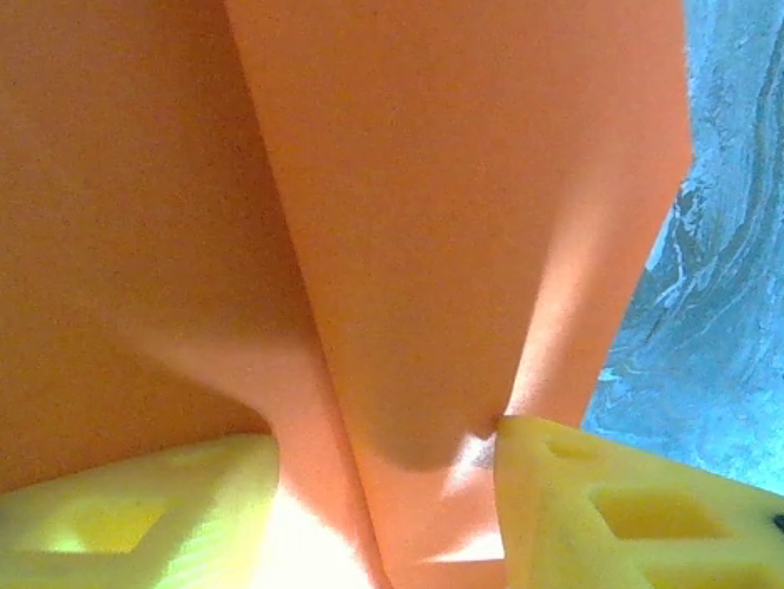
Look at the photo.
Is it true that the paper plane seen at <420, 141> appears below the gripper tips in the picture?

No.

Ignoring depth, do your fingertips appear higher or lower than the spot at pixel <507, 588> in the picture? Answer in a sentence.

In the picture, the fingertips appear higher than the spot at pixel <507, 588>.

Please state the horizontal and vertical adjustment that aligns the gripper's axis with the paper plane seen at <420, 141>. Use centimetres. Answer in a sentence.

Move the gripper 0 cm to the right and 5 cm up.

